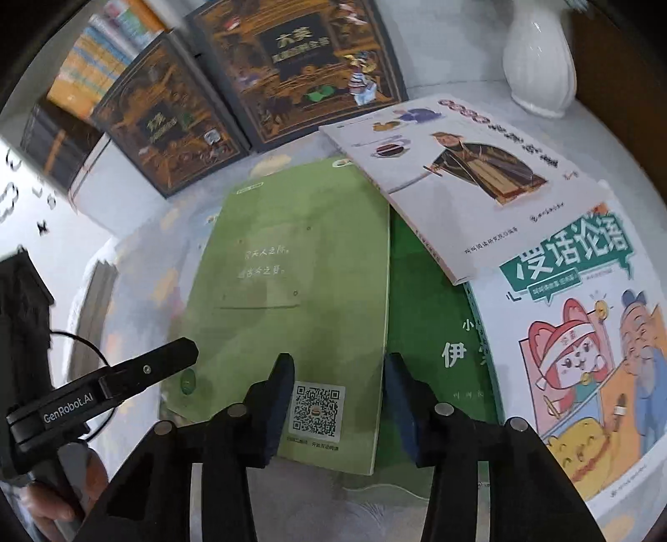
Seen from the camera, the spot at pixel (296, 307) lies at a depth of 15.1 cm.
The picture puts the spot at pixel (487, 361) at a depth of 10.6 cm.
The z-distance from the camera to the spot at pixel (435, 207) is 13.4 cm.
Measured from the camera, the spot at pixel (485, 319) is 10.9 cm away.
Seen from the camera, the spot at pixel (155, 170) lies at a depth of 29.8 cm.
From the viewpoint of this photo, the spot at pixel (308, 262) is 16.0 cm away.
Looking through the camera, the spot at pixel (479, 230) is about 11.9 cm away.
